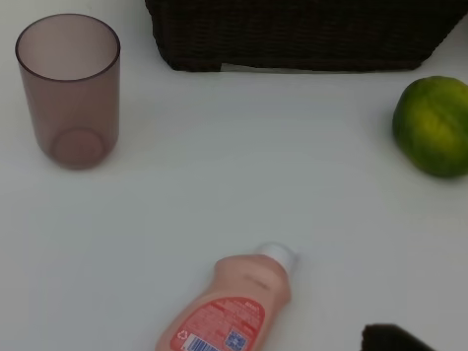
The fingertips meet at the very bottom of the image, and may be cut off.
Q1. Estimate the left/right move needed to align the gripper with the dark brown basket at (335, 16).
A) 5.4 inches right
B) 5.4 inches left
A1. A

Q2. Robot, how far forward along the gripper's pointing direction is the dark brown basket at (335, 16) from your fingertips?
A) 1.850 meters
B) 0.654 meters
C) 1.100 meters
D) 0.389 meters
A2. D

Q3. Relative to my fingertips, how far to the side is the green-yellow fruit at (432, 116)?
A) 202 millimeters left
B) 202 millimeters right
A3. B

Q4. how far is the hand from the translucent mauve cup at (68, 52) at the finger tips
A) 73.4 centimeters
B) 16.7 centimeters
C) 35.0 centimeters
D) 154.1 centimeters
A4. C

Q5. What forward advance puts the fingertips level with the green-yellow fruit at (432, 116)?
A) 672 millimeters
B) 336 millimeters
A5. B

